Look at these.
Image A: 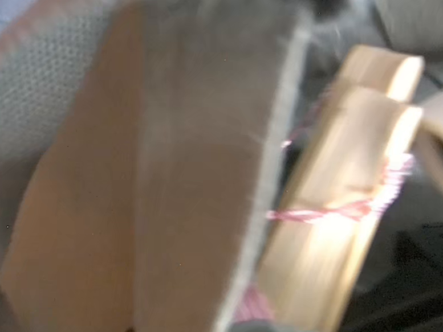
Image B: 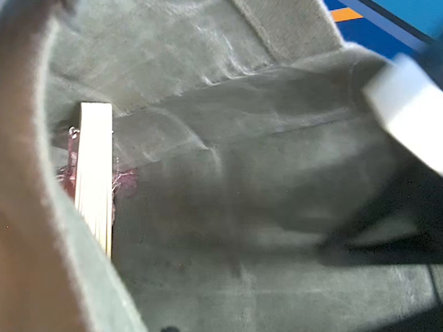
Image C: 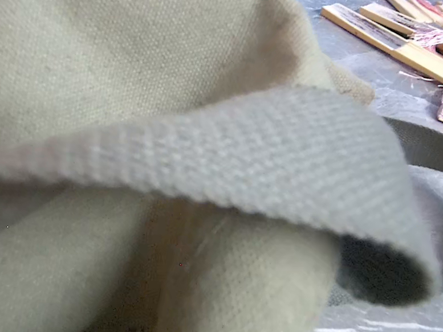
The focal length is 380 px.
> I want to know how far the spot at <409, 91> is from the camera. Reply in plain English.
Close to 46.0 cm.
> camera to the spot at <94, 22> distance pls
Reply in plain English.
About 8.9 cm.
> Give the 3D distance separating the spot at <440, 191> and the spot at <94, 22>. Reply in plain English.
The distance is about 33.9 cm.
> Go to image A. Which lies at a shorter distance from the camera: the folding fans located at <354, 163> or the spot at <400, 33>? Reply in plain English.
the folding fans located at <354, 163>
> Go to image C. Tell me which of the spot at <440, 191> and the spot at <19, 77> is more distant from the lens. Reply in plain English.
The spot at <440, 191>, it's more distant.
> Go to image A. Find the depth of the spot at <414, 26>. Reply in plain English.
Around 14.7 cm.
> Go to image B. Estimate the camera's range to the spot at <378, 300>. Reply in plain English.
It's roughly 25.8 cm from the lens.
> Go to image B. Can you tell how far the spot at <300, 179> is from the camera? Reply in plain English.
27.6 cm or so.
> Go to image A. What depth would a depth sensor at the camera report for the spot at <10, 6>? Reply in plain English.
35.0 cm.
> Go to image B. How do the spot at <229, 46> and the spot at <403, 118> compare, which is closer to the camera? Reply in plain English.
The spot at <403, 118> is closer to the camera.
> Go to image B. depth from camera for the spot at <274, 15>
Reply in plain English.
17.3 cm or so.
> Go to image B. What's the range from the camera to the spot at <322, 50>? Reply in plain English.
Estimated at 19.0 cm.
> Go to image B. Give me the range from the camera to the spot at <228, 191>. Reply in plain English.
Estimated at 28.7 cm.
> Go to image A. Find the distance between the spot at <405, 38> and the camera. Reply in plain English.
Close to 15.0 cm.
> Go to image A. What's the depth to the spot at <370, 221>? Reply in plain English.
Depth: 12.1 cm.
